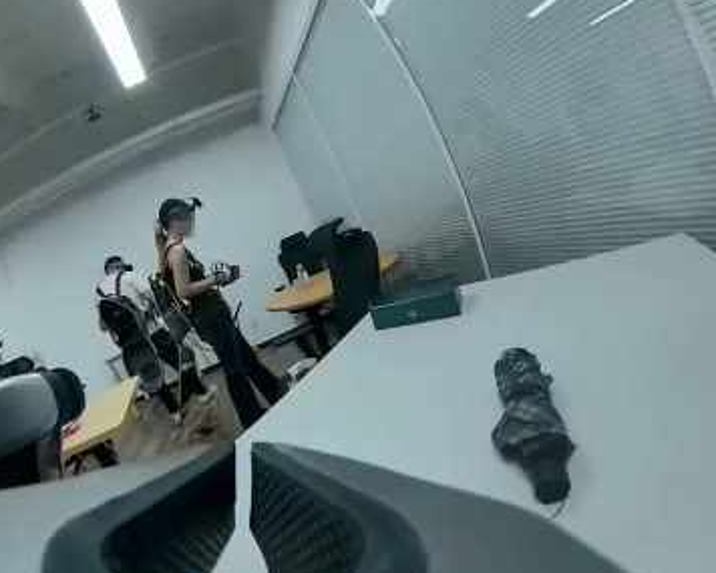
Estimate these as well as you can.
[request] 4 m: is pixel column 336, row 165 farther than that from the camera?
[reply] no
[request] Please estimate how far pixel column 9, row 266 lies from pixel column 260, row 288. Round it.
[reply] around 3.1 m
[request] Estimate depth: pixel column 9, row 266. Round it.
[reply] around 1.9 m
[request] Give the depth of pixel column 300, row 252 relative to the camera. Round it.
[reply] around 3.1 m
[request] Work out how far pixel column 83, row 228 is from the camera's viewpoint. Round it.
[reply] around 2.3 m
